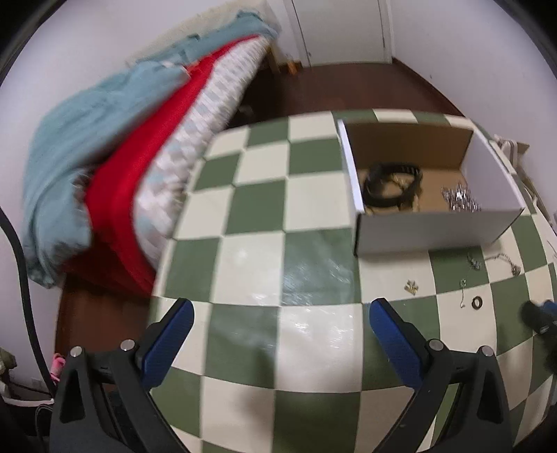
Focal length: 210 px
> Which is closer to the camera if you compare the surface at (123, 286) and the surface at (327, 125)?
The surface at (327, 125).
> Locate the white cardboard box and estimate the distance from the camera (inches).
(428, 229), 6 inches
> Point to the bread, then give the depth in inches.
Not in frame.
